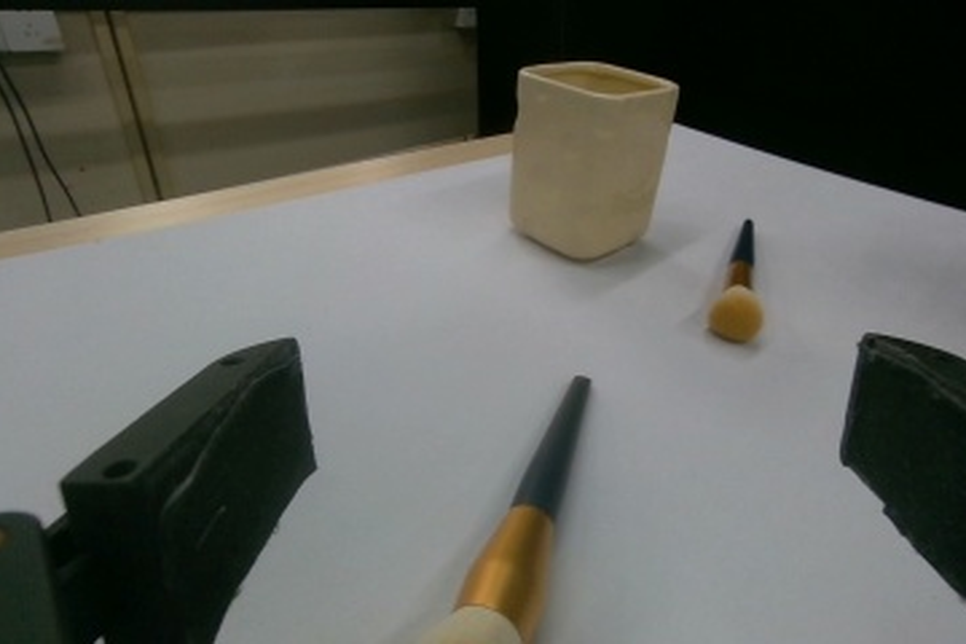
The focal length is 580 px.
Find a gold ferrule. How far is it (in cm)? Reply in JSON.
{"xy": [508, 578], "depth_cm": 16.8}
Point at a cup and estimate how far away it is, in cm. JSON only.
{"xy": [594, 105], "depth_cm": 32.6}
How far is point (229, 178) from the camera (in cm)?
144.1
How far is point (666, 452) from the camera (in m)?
0.250
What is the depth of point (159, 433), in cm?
6.3
